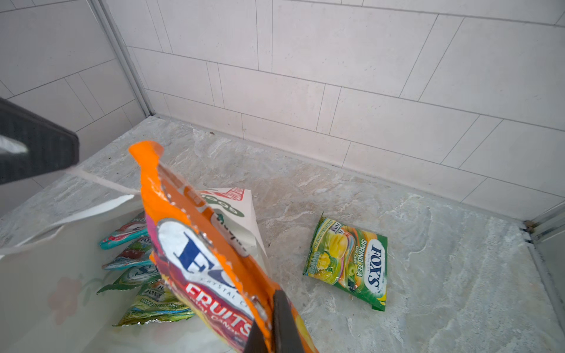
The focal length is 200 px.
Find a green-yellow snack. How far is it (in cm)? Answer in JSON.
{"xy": [346, 261], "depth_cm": 36.3}
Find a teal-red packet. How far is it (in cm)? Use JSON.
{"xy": [132, 231], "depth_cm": 26.6}
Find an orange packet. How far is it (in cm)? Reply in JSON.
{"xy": [209, 270], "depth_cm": 9.0}
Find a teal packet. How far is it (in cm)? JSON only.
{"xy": [138, 275], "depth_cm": 26.8}
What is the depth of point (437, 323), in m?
0.34
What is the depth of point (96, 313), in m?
0.23
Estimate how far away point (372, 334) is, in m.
0.32
